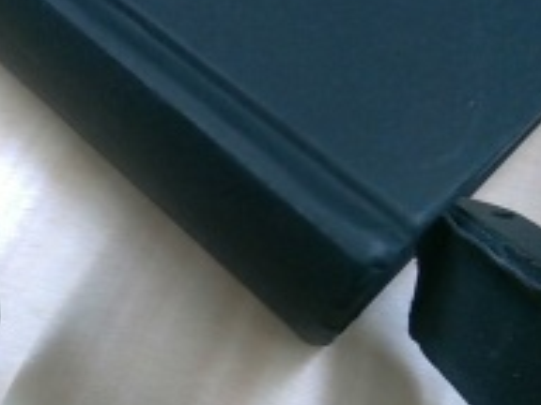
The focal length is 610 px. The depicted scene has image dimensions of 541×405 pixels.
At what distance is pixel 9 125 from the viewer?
129 mm

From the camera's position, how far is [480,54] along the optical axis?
0.312 feet

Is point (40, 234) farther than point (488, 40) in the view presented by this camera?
Yes

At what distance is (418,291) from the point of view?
0.097 m

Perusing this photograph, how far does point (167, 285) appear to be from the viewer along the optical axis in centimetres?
11.4

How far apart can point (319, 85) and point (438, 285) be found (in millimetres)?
33

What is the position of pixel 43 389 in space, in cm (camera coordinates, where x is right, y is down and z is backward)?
(-4.0, 3.3, -10.1)

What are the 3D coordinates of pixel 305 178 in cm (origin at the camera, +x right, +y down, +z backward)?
(0.4, -0.3, -8.2)

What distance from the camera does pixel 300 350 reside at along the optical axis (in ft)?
0.367

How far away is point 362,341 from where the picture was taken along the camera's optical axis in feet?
0.375

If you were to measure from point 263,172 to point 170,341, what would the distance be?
44 millimetres

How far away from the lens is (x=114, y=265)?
115 mm

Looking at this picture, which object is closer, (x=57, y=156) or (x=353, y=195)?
(x=353, y=195)

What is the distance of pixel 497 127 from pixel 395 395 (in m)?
0.049

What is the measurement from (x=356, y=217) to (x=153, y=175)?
0.151ft

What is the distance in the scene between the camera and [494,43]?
96 mm

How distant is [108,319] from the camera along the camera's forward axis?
0.109 m

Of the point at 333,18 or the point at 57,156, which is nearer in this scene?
the point at 333,18

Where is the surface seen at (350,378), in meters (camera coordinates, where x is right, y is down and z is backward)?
(0.014, 0.031, -0.111)

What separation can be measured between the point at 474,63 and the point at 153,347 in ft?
0.226

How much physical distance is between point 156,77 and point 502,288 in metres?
0.053
